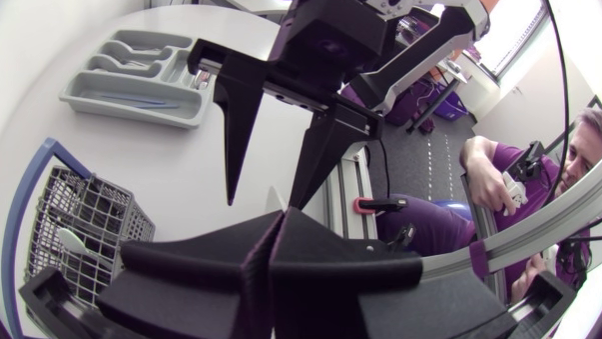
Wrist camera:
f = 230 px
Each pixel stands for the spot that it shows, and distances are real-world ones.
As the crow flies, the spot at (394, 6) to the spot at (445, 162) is two hundred seventeen centimetres.
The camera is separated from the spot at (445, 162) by one hundred eighty-eight centimetres.
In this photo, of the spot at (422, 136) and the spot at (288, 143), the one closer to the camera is the spot at (288, 143).
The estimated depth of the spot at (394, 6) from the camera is seventeen centimetres.
